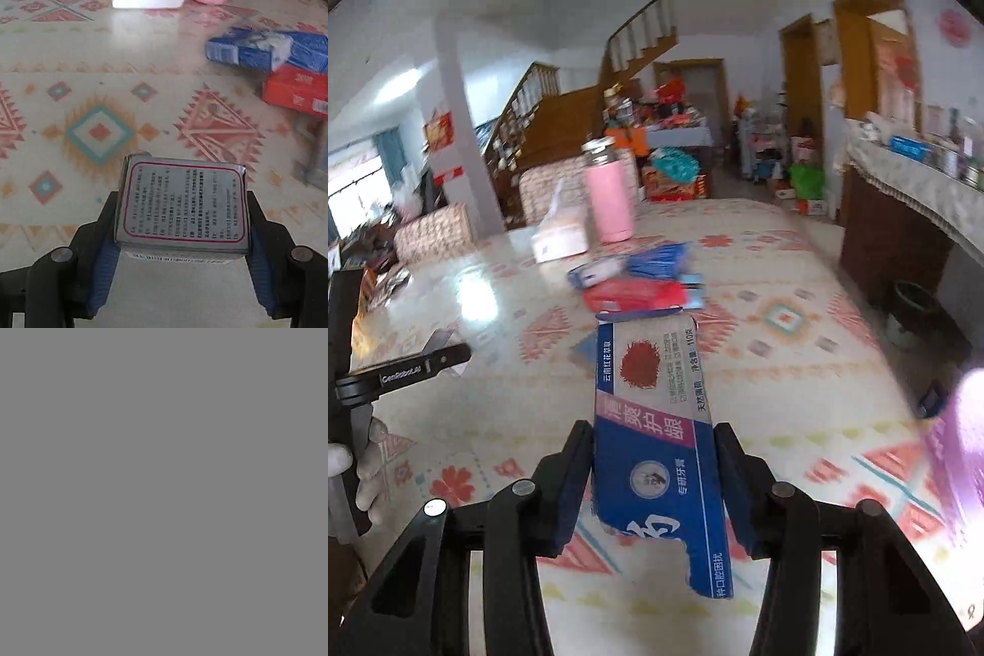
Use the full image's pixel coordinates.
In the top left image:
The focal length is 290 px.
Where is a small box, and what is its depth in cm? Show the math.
Pixel: (183, 202)
Edge pixels: (118, 203), (247, 217)
Size in the image = sqrt((247 - 118)**2 + (217 - 203)**2) = 130 px
Actual size ~ 4.6 cm
Depth = focal length * actual size / size in the image = 290 * 4.6 / 130 = 10.3 cm
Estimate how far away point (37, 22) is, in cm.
29.2
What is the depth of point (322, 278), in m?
0.065
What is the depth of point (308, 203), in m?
0.196
